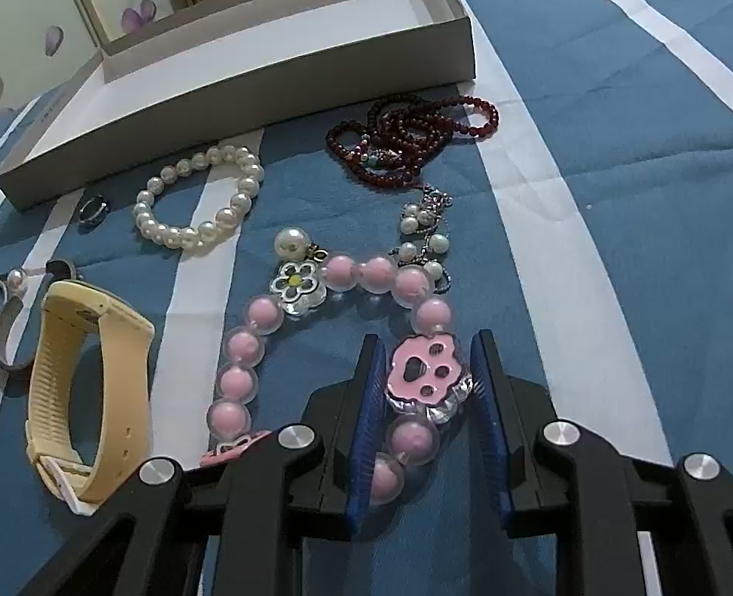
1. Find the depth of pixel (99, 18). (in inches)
Roughly 46.9 inches from the viewpoint.
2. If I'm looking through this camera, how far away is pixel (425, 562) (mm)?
101 millimeters, roughly.
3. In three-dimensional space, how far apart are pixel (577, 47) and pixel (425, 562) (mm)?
Straight line: 252 millimeters.
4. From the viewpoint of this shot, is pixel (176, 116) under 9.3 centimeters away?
no
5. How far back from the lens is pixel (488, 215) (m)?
The depth is 0.157 meters.
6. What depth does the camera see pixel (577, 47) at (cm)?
Pixel (577, 47) sits about 21.1 centimeters away.
